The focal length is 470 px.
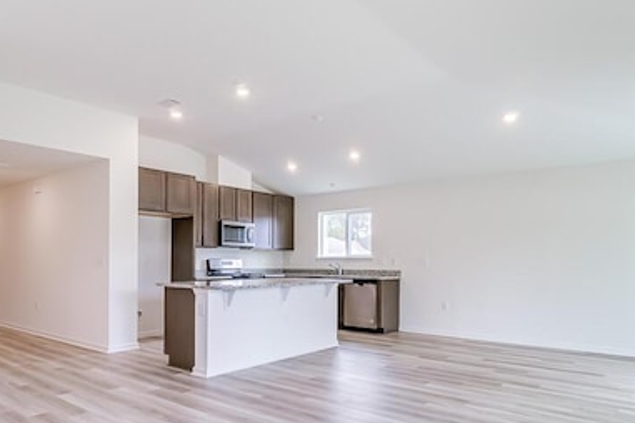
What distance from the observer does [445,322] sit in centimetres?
693

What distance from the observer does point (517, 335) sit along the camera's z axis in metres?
6.26

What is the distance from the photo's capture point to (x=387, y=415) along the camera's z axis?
330 centimetres

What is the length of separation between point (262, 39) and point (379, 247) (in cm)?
460

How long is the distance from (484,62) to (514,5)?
0.95 metres

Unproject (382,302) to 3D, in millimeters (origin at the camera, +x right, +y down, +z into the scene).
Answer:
(1003, 1424, 7143)

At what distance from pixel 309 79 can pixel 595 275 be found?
421 centimetres

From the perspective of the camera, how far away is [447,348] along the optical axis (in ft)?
19.2

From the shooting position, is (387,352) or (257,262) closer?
(387,352)

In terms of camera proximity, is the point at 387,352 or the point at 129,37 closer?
the point at 129,37

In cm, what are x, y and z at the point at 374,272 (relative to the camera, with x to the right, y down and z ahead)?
(94, 104, 776)

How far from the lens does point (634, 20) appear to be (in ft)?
9.77

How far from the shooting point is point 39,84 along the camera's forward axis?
4.72 m

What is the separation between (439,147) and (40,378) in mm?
5122

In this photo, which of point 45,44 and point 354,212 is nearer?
point 45,44

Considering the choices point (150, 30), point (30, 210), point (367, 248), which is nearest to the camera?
point (150, 30)

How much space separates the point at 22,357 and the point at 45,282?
1.55 meters

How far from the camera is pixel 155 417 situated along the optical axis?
10.5 feet

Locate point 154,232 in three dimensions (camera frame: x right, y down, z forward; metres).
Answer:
(-2.44, 0.34, 7.02)

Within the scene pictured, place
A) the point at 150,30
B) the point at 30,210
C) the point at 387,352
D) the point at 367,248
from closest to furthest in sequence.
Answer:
1. the point at 150,30
2. the point at 387,352
3. the point at 30,210
4. the point at 367,248

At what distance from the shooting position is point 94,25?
12.2ft

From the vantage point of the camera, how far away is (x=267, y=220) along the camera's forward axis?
27.1 feet

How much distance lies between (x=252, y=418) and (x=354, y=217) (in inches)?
211
